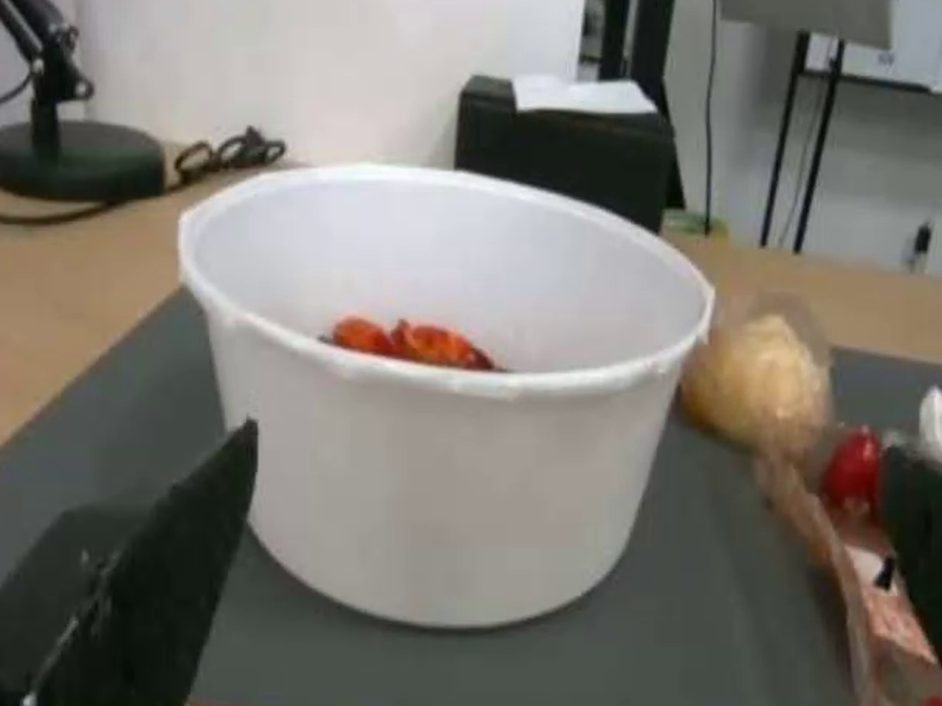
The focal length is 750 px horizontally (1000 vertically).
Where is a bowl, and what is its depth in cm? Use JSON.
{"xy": [443, 414], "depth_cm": 23.2}
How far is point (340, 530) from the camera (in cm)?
26.5
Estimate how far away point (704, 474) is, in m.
0.40
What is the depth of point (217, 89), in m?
0.82
